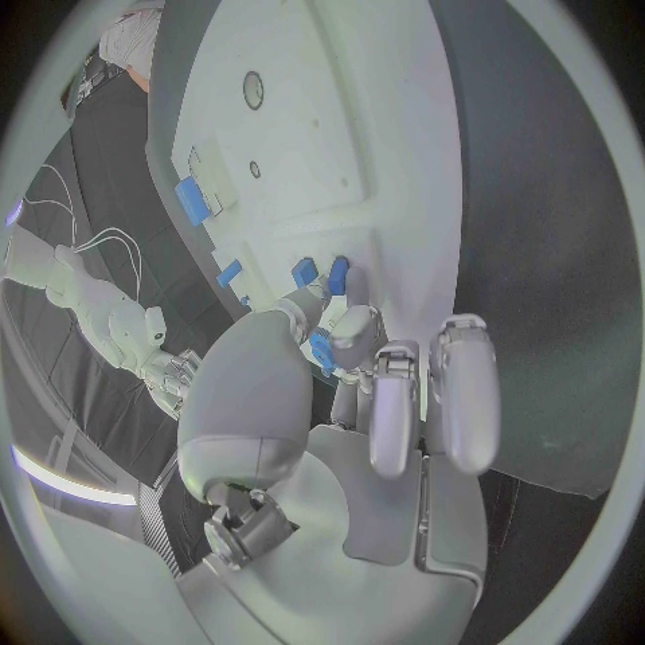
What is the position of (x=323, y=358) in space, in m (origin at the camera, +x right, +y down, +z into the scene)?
(-0.004, 0.034, 0.234)

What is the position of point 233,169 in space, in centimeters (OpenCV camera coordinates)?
(-9.2, -12.2, 14.3)

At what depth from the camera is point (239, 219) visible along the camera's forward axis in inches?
7.61

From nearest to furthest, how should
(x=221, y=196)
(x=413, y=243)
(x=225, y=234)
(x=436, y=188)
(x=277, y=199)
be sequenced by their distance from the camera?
(x=436, y=188) < (x=413, y=243) < (x=277, y=199) < (x=221, y=196) < (x=225, y=234)

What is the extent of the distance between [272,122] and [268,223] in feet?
0.265

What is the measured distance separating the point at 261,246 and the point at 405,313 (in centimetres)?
16.4

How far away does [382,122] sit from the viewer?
0.218 ft

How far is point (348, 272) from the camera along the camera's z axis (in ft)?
0.414

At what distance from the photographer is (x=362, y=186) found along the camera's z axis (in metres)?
0.089

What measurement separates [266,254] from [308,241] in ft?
0.257

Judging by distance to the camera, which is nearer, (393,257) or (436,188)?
(436,188)

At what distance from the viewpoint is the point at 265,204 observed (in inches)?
5.71

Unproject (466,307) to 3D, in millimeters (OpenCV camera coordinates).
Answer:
(90, -9, 97)

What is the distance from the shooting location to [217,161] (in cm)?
13.9

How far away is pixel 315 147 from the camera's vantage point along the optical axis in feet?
0.287

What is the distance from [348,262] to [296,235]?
53mm

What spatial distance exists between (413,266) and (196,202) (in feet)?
0.962

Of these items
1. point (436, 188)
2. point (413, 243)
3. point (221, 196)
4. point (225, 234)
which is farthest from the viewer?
point (225, 234)

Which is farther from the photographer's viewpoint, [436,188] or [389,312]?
[389,312]

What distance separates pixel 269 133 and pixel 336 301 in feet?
0.418

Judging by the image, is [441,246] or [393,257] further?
[393,257]

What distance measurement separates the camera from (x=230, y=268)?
0.769 feet

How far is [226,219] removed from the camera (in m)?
0.217
